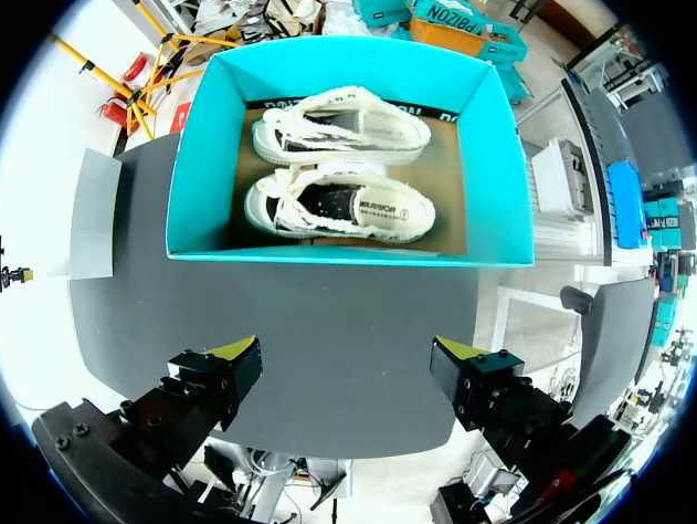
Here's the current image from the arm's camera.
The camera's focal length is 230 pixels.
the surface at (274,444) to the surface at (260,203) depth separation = 7.1 cm.
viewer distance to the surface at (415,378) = 35.8 cm.
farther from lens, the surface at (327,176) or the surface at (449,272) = The surface at (449,272).
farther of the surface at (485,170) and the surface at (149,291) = The surface at (149,291).
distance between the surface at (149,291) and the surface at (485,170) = 64.2 cm.
